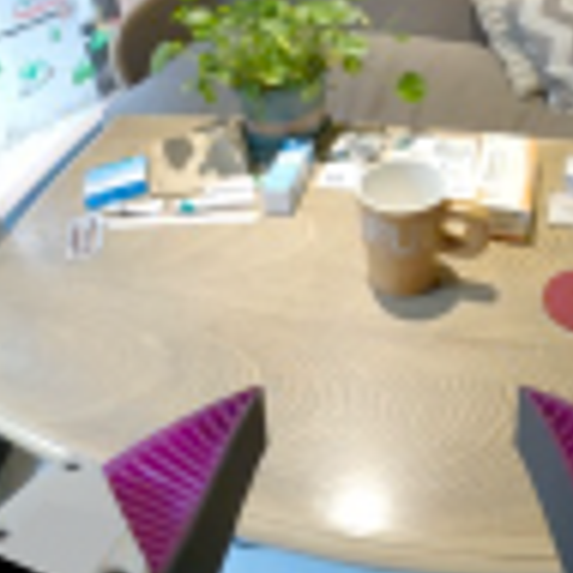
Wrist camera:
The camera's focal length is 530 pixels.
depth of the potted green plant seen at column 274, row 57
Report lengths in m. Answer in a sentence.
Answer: The potted green plant seen at column 274, row 57 sits about 0.637m away.
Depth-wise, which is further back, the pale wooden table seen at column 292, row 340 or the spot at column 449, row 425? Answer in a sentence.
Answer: The farther one is the pale wooden table seen at column 292, row 340.
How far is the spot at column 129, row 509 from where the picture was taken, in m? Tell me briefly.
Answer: Estimated at 0.096m.
